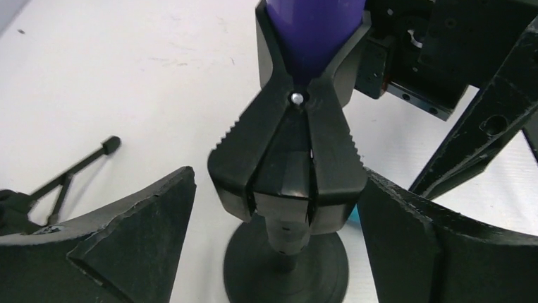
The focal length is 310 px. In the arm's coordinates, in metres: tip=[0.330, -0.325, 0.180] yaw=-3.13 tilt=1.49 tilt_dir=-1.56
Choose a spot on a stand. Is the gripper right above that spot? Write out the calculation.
Stand: at (267, 276)
Spot straight below the gripper: (275, 174)
Error right in the picture ≈ -0.009 m
Error up in the picture ≈ -0.020 m
Picture right, in the arm's axes = (cos(yaw), sin(yaw)) = (cos(-3.13), sin(-3.13)) = (-1.000, -0.012)
Picture up, in the arm's axes = (-sin(yaw), cos(yaw)) = (0.012, -1.000)
Move = error right × picture right + error up × picture up = -0.009 × (-1.000, -0.012) + (-0.020) × (0.012, -1.000) = (0.009, 0.020) m
Target = tip + move = (0.330, -0.325) + (0.009, 0.020) = (0.339, -0.305) m
Distance to move = √(0.009² + 0.020²) = 0.022 m
Lined up (within 0.02 m)? 0.022 ≥ 0.02, so no
